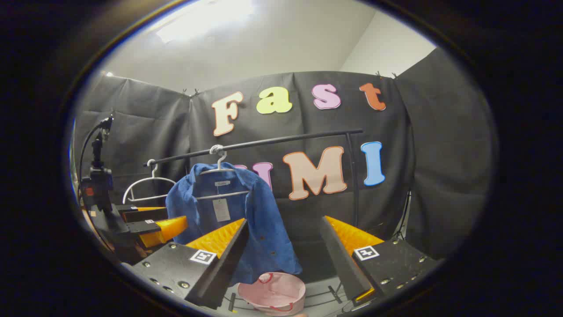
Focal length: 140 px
depth at the point at <236, 78> - 0.982 m.
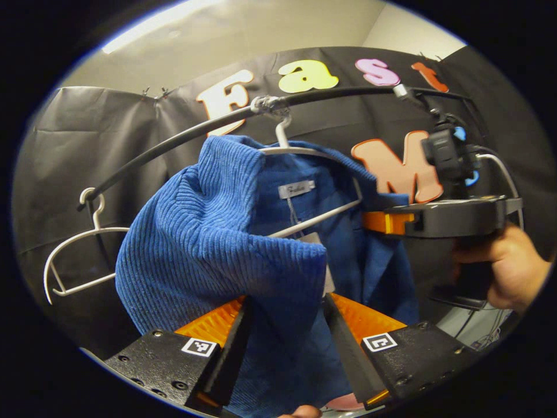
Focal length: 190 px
depth at the point at <388, 184> - 0.510 m.
